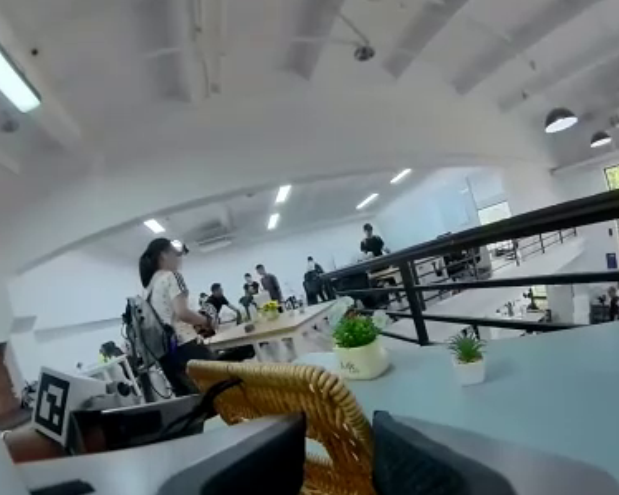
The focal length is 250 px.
### I'm checking: point (535,409) further than 0.11 meters from the camera? Answer in JSON.
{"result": true}

### Between point (330,240) and point (373,68), which is at greater depth? Answer in JSON.
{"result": "point (330,240)"}

### Which sits in front relative to the camera, point (407,272) or point (439,88)? Answer in JSON.
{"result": "point (407,272)"}

### Say the depth of point (275,177). I need it in meters. Answer in JSON.
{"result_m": 2.77}

### What's the depth to point (267,186)? I need it in meters. Answer in JSON.
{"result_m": 2.81}

### Judging from the image, how far is point (407,272) from point (267,186)? I need it in meters. Answer in JSON.
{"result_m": 1.94}

